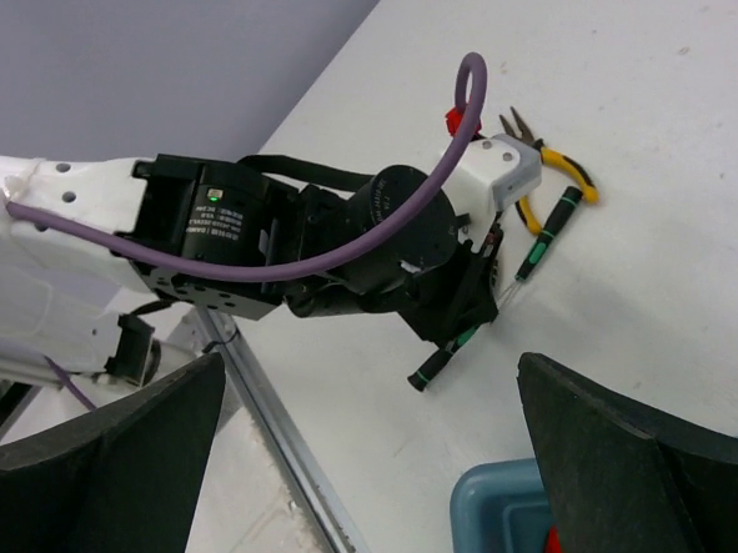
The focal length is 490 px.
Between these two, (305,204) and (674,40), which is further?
(674,40)

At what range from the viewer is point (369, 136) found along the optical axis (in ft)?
2.134

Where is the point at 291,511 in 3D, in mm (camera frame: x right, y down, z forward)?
(-79, 239, 493)

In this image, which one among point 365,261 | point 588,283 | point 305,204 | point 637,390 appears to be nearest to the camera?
point 365,261

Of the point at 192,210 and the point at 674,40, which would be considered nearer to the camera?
the point at 192,210

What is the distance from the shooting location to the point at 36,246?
0.257 meters

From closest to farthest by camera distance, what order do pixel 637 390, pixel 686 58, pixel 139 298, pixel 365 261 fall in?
1. pixel 365 261
2. pixel 637 390
3. pixel 686 58
4. pixel 139 298

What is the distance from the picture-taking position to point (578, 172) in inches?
17.53

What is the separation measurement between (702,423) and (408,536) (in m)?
0.250

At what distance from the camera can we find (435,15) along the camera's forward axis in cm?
66.9

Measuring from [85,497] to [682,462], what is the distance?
0.091 meters

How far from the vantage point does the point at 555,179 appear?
1.551 ft

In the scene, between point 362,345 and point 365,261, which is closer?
point 365,261

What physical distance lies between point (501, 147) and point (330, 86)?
1.643 feet

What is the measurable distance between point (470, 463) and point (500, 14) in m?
0.520

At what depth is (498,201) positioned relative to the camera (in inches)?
12.19

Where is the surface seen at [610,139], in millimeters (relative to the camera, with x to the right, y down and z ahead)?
(226, -128, 456)

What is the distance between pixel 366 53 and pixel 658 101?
0.424m

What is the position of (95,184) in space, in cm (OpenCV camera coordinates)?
(-14.2, -4.8, 25.6)

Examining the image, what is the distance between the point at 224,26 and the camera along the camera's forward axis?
0.708 m

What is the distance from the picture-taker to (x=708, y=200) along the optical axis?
15.30 inches

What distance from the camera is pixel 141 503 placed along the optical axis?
0.096 m

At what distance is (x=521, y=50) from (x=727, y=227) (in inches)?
12.02
